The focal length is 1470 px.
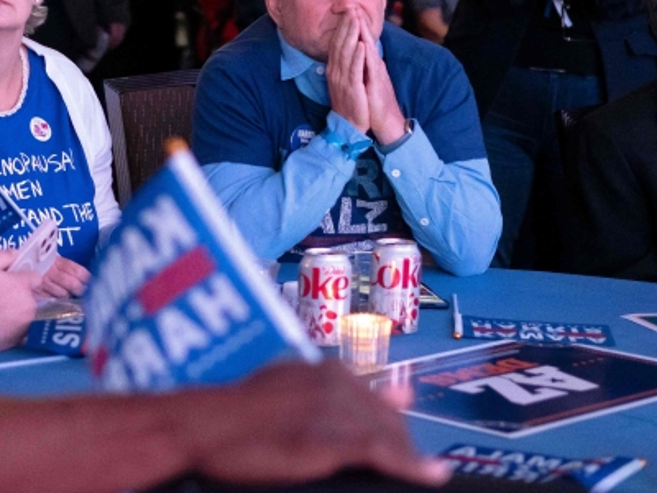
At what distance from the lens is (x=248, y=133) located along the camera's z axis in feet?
8.74

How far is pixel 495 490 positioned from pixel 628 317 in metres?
1.30

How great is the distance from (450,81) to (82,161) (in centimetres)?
69

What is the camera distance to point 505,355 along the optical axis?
6.78 ft

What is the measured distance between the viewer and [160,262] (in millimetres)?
1041

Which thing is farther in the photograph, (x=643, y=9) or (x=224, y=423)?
(x=643, y=9)

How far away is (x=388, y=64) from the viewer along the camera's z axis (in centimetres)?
272

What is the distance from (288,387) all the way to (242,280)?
8 cm

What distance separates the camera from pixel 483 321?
2233 millimetres

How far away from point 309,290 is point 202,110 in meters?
0.73

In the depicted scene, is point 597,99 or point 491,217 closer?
point 491,217

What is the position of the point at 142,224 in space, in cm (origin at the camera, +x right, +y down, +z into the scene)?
(-13, -2, 106)

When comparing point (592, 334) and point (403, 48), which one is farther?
point (403, 48)

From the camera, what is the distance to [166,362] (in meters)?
1.06

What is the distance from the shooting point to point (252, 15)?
3.73 m

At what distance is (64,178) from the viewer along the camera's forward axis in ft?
8.76

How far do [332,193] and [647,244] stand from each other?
0.76 meters

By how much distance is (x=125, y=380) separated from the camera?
1.08 meters

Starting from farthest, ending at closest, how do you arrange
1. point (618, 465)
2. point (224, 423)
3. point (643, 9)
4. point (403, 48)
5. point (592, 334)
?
1. point (643, 9)
2. point (403, 48)
3. point (592, 334)
4. point (618, 465)
5. point (224, 423)

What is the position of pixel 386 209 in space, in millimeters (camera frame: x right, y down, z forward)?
(102, -66, 2644)

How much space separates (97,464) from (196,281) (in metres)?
0.14

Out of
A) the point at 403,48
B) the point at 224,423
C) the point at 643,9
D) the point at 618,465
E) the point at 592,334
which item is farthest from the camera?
the point at 643,9

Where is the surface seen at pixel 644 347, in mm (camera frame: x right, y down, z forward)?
(440, 140, 2144)
